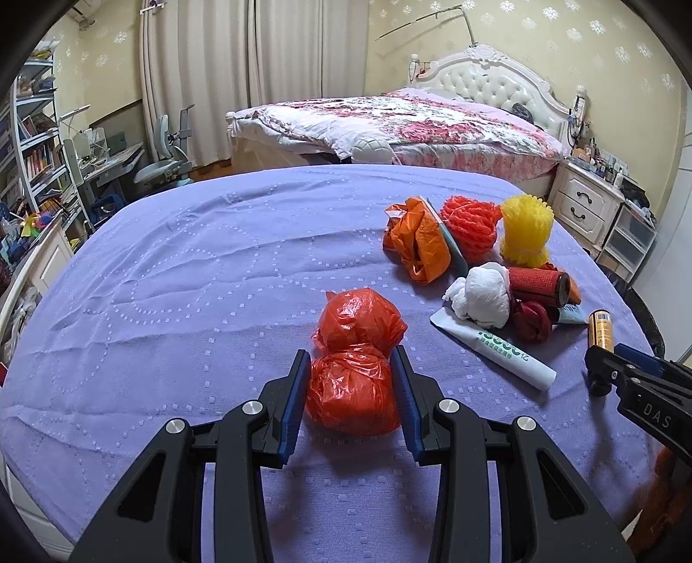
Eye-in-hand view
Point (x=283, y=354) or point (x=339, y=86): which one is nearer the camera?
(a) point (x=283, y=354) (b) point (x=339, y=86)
(a)
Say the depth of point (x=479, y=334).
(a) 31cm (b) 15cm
(b)
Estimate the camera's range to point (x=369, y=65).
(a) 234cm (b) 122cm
(a)
